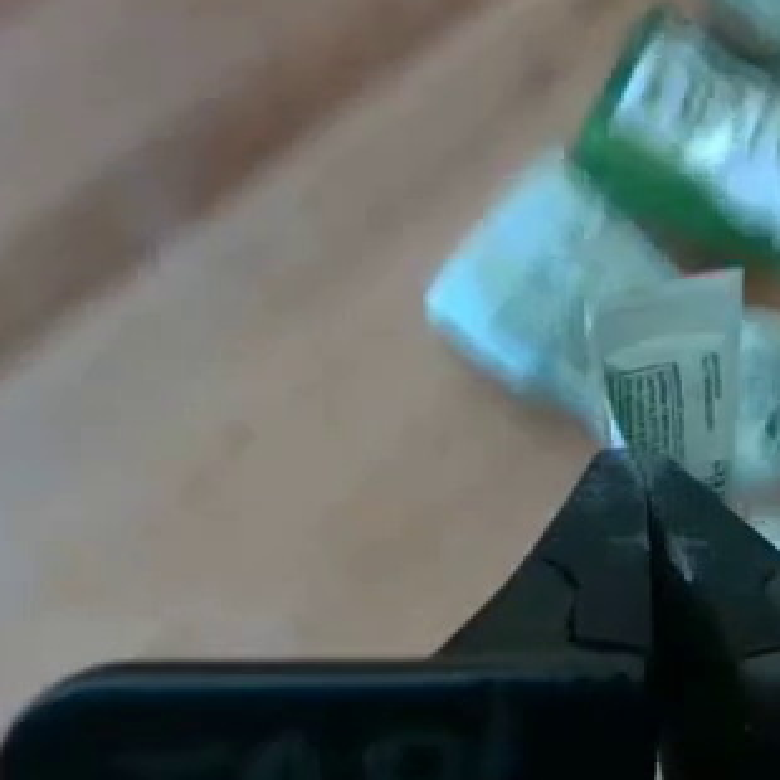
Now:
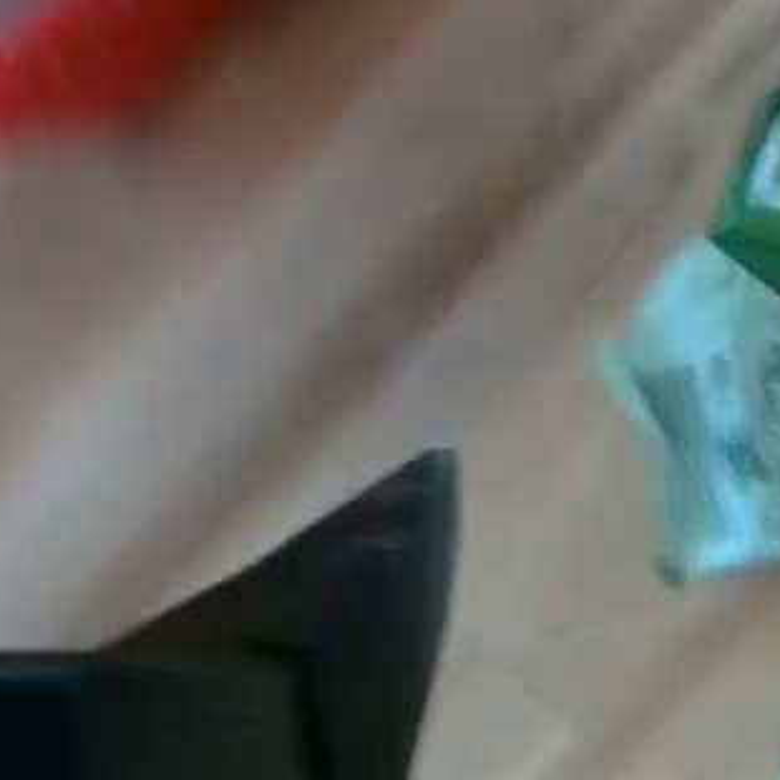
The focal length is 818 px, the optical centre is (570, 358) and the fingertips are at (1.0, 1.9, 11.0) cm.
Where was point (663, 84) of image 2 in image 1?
out of view
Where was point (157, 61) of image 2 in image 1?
out of view
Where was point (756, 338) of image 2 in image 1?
[612, 283]
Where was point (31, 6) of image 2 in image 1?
out of view
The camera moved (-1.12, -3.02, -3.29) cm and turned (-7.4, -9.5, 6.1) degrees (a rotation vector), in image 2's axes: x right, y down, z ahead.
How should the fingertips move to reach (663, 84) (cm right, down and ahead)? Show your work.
In image 1: out of view, so can't triangulate
Depth by eye: about 17.0 cm
Right of the camera = (x - centre x) * depth / focal length = (663 - 570) * 17.0 / 818 = 1.9 cm
Down from the camera = (y - centre y) * depth / focal length = (84 - 358) * 17.0 / 818 = -5.7 cm
Offset = (right, down, depth) - fingertips = (1.9, -5.7, 17.0) - (1.0, 1.9, 11.0) = (0.9, -7.6, 6.0) cm
Would the fingertips close on that exact spot? no
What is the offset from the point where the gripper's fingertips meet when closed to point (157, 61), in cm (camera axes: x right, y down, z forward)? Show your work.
In image 1: out of view, so can't triangulate
Depth by eye: about 15.6 cm
Right of the camera = (x - centre x) * depth / focal length = (157 - 570) * 15.6 / 818 = -7.9 cm
Down from the camera = (y - centre y) * depth / focal length = (61 - 358) * 15.6 / 818 = -5.7 cm
Offset = (right, down, depth) - fingertips = (-7.9, -5.7, 15.6) - (1.0, 1.9, 11.0) = (-8.9, -7.6, 4.6) cm
Would the fingertips close on that exact spot? no
